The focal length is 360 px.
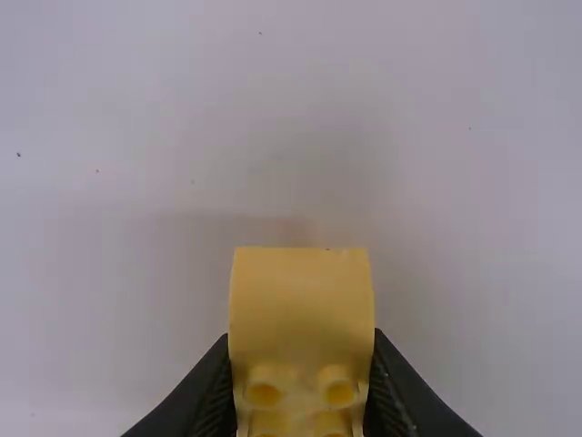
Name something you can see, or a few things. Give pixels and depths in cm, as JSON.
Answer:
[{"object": "yellow block", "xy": [300, 305], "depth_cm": 7.7}]

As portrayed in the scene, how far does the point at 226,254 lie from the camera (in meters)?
0.109

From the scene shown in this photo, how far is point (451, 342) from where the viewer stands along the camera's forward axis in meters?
0.107

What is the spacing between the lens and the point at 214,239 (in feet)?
0.356

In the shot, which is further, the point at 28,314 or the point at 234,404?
the point at 28,314

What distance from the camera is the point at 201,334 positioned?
11.5 cm

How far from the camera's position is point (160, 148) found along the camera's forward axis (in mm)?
105

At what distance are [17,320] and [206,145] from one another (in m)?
0.092

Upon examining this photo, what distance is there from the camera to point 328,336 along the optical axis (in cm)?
7.6

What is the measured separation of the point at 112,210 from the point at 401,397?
0.317ft

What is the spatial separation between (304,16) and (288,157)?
37 millimetres

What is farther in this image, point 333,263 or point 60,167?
point 60,167

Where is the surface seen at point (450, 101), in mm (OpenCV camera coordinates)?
(41, -32, 95)

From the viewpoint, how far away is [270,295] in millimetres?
77

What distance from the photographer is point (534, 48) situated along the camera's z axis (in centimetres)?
9.0

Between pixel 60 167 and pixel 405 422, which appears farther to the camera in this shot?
pixel 60 167

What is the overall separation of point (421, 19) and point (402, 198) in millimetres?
47

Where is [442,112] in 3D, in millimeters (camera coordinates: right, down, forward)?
(39, -30, 95)
